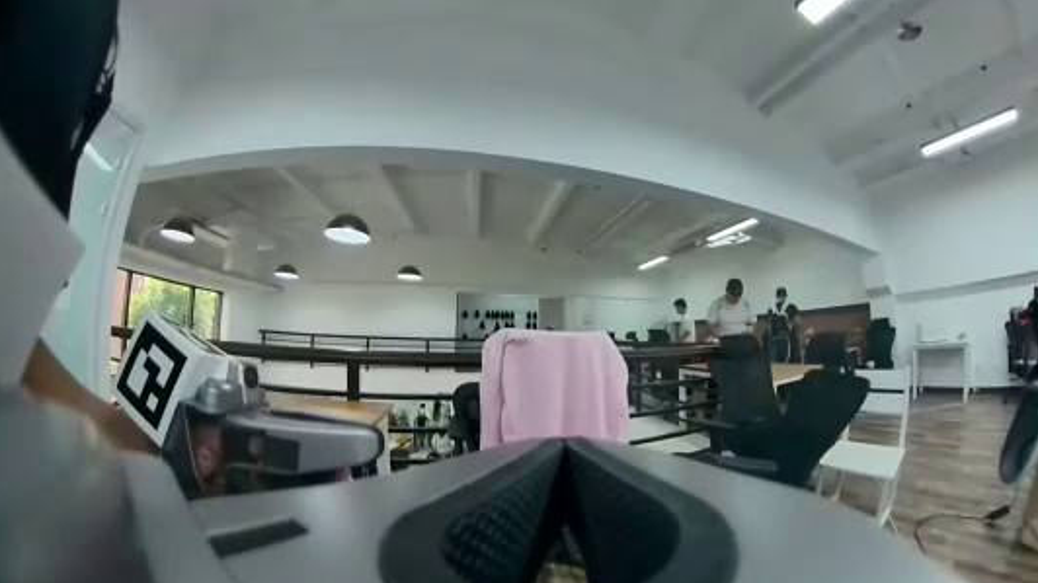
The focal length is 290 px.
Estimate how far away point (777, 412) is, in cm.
166.4
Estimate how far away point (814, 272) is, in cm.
453.9
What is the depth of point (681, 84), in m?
2.396
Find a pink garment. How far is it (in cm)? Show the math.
Location: (555, 387)
Opposite edges: (480, 389), (626, 383)
Size in pixels = sqrt((626 - 480)**2 + (389 - 383)**2) = 146 px
Actual size ~ 38.0 cm
Depth = focal length * actual size / size in pixels = 290 * 38.0 / 146 = 75.5 cm
